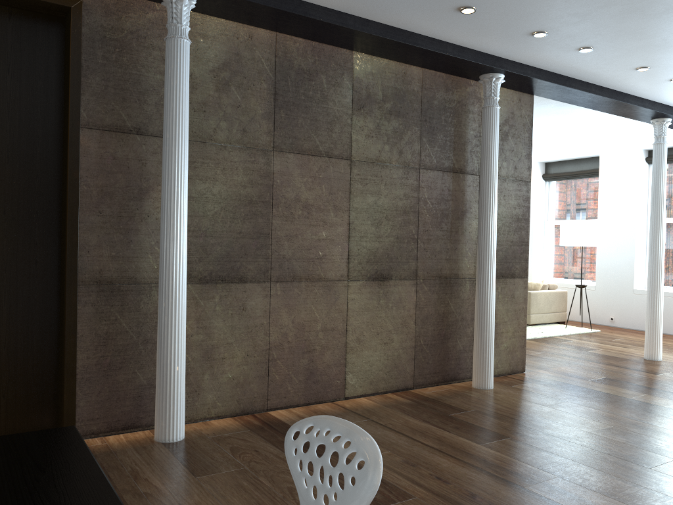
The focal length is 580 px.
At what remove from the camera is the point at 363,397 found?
16.4ft

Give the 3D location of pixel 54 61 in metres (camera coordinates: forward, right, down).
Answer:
(3.82, -1.85, -1.25)

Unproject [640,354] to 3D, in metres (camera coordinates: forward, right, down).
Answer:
(7.36, 3.84, 1.29)

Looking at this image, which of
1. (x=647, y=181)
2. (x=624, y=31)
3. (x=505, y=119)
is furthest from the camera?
(x=647, y=181)

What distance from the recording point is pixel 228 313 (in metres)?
4.29

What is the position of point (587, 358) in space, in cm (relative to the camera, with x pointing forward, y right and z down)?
(705, 304, 128)

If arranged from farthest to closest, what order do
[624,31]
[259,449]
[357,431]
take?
[624,31]
[259,449]
[357,431]

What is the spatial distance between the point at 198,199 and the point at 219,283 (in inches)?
24.6

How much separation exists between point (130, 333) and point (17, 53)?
6.34 feet

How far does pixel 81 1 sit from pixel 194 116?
974mm

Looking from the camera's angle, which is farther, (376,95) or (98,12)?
(376,95)

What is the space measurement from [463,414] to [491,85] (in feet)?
9.63

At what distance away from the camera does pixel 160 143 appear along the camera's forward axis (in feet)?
13.1

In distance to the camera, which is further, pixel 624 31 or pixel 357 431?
pixel 624 31

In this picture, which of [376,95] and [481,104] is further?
[481,104]

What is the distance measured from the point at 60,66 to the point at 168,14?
2.63 ft

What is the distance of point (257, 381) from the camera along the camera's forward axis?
4.43 metres

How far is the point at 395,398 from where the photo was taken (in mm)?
4990

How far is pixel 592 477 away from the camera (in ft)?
11.0

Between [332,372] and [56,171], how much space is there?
8.38 feet

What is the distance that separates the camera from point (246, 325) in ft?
14.3

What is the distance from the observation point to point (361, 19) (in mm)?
4342

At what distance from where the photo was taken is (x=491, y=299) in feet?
17.6
